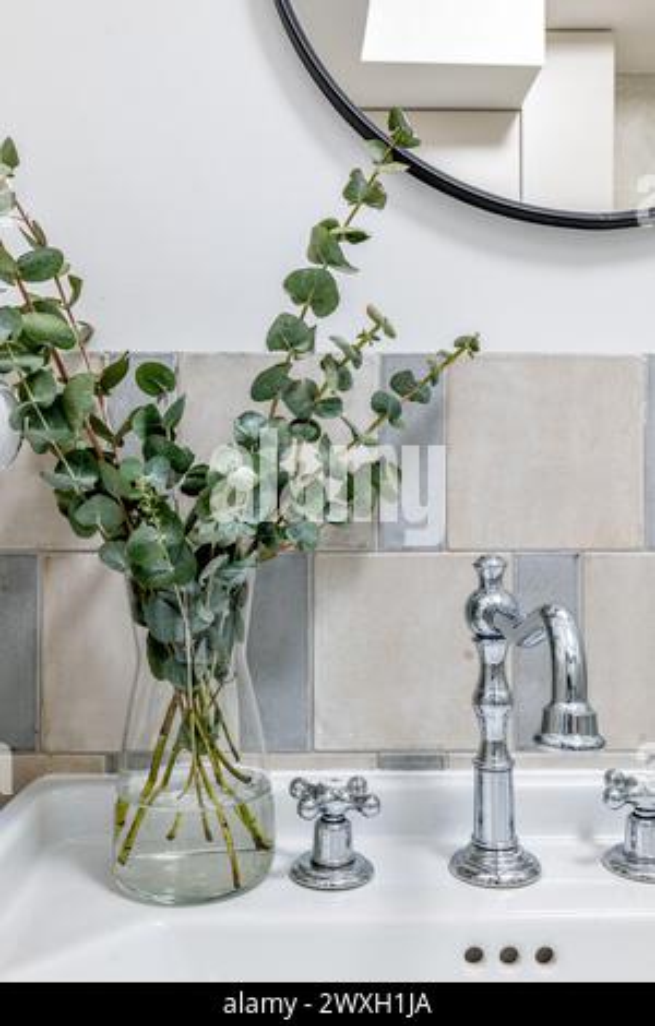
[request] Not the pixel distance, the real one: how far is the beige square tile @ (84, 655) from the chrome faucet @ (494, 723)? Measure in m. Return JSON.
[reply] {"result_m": 0.29}
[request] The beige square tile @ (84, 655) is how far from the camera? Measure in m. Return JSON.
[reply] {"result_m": 0.98}
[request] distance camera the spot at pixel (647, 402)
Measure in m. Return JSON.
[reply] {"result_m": 0.99}
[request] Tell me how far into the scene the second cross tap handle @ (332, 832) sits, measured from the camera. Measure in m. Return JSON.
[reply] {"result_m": 0.90}
